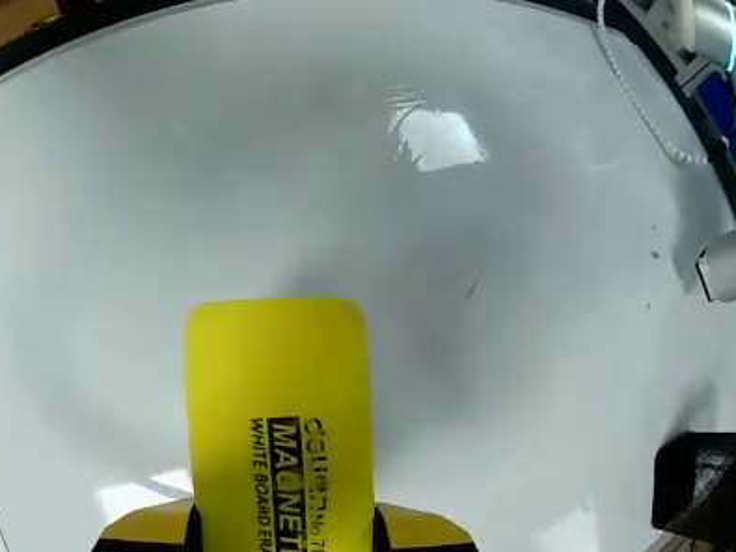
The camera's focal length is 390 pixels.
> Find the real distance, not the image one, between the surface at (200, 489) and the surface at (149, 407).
~12.3 cm
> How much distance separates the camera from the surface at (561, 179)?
~28.4 cm
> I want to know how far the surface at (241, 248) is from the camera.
~21.0 cm
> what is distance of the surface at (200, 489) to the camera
~7.6 cm
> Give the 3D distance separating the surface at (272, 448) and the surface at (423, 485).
~14.4 cm
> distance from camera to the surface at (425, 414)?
~20.5 cm
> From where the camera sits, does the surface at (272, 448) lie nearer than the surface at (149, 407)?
Yes
